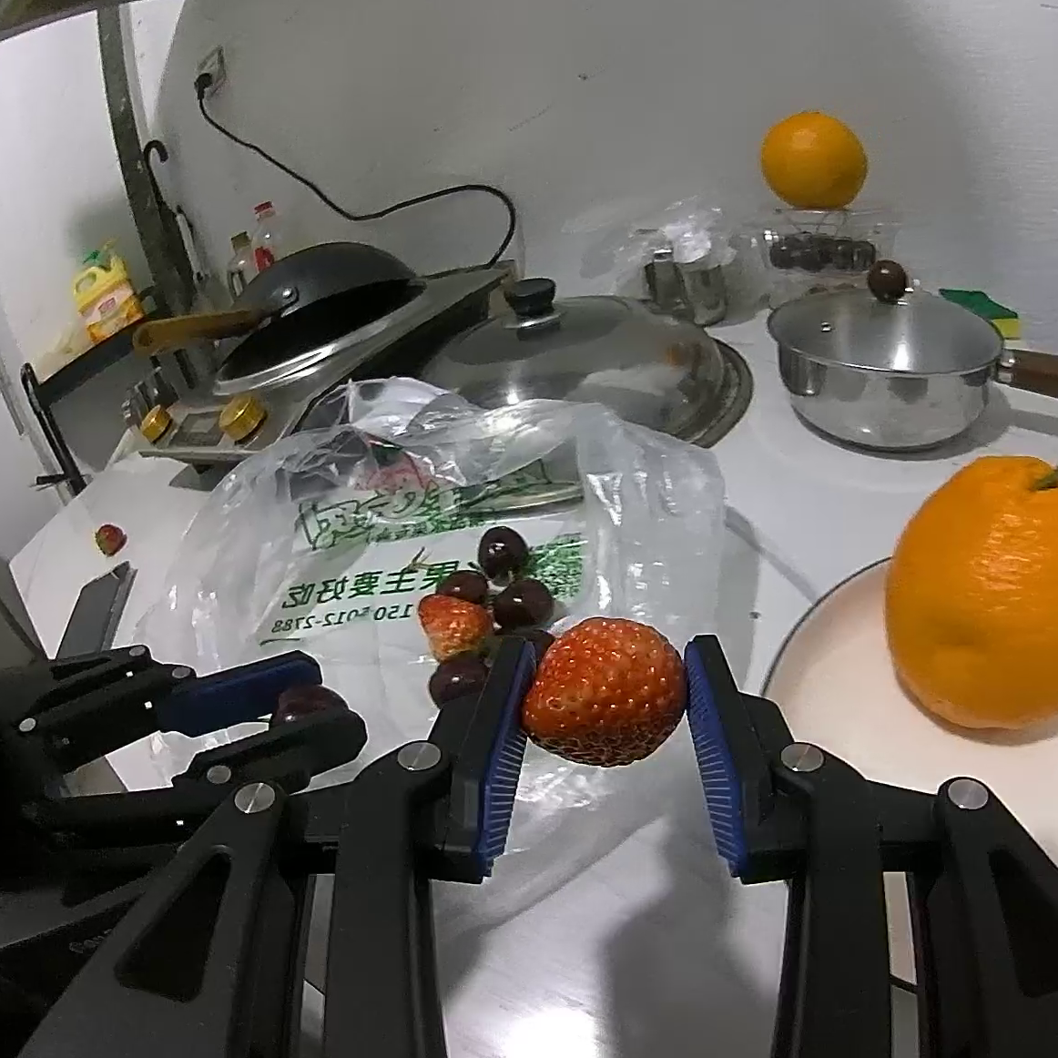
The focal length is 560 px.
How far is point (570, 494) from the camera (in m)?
0.33
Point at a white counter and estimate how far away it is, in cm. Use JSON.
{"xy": [616, 929], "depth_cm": 14.6}
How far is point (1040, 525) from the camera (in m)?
0.13
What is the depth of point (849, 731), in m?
0.18
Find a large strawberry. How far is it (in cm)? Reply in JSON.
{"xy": [605, 692], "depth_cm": 10.1}
